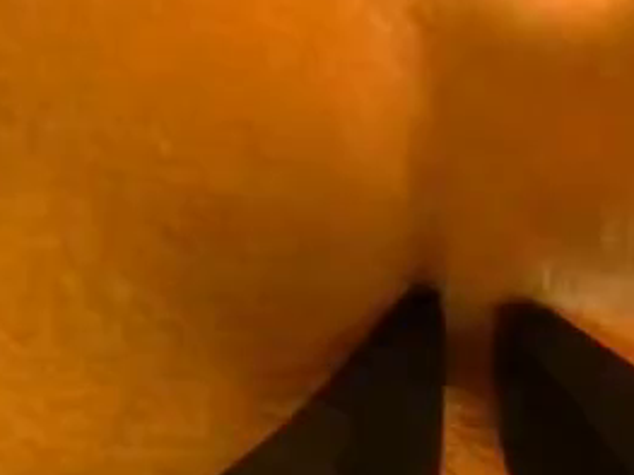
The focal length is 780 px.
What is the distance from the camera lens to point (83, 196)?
9.1 centimetres

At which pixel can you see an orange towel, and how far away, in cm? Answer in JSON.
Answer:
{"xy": [121, 85], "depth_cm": 8.7}

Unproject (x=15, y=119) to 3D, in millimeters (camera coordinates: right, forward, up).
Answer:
(-32, 87, 13)

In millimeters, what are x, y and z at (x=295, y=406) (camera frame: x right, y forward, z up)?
(-2, 104, -22)

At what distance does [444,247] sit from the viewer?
0.330ft

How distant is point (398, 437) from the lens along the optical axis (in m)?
0.066

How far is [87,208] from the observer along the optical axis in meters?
0.091

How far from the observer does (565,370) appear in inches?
3.08

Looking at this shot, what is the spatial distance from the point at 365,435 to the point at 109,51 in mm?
49

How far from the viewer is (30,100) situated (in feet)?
0.284

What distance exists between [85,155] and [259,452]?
4.2 centimetres

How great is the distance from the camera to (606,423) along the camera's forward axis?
0.067 m

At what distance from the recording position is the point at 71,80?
86 mm
